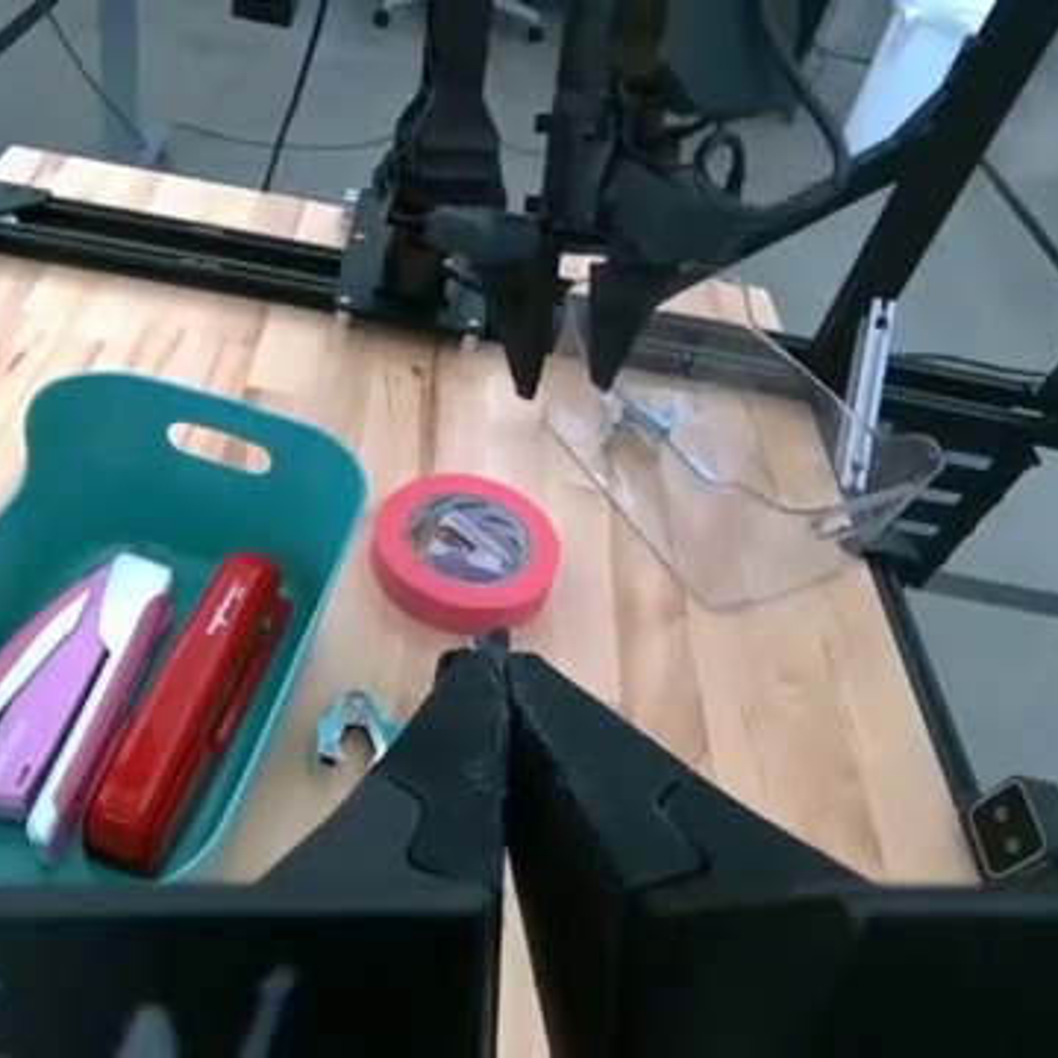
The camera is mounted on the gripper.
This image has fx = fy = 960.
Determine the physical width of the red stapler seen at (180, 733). About 4.5 cm, judging by the image.
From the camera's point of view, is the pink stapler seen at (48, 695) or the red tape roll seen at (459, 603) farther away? The red tape roll is the farther one.
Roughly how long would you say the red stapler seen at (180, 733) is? I'd put the red stapler seen at (180, 733) at 16.6 cm.
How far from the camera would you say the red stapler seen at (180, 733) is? Somewhere near 44.3 cm.
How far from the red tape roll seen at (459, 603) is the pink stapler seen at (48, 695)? About 23.4 cm apart.
